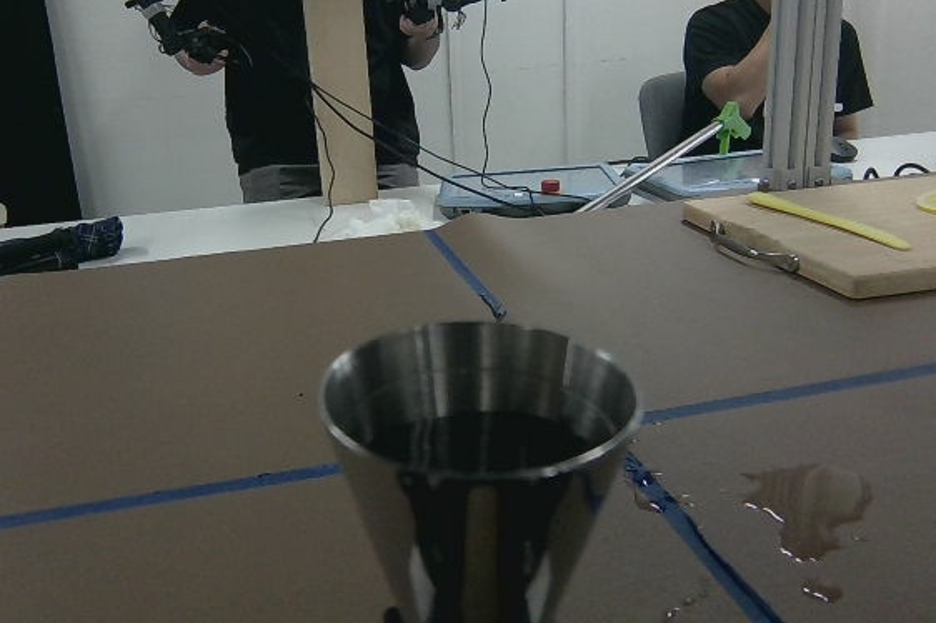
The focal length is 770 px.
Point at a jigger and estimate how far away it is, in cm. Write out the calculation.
Position in the image: (492, 520)
Edges: (347, 477), (612, 477)
Apparent span = 612 - 347 = 265 px
Real span ≈ 6.1 cm
Distance = focal length * real span / apparent span = 770 * 6.1 / 265 = 17.7 cm
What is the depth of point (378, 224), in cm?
110.7
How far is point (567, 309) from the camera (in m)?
0.545
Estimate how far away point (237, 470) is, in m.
0.372
